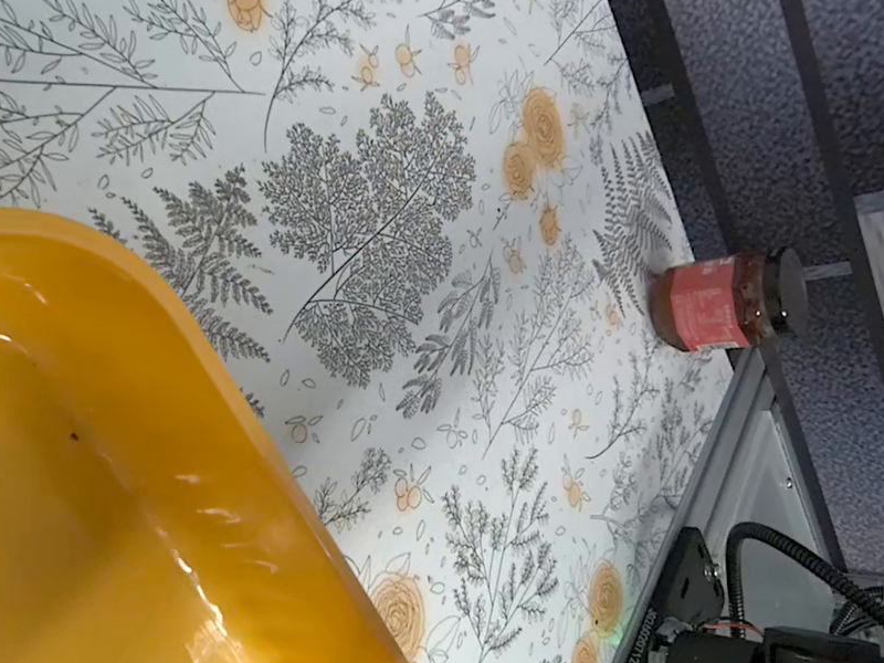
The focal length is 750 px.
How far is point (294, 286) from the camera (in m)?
0.302
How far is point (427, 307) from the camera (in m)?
0.356
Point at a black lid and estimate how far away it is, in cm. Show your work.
Pixel: (782, 279)
Opposite edges: (783, 249), (787, 334)
Size in pixels = √((787 − 783)² + (334 − 249)²) = 85 px
True size ≈ 5.0 cm
Depth = focal length × true size ÷ size in pixels = 750 × 5.0 ÷ 85 = 44.1 cm
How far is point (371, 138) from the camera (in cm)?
34.1
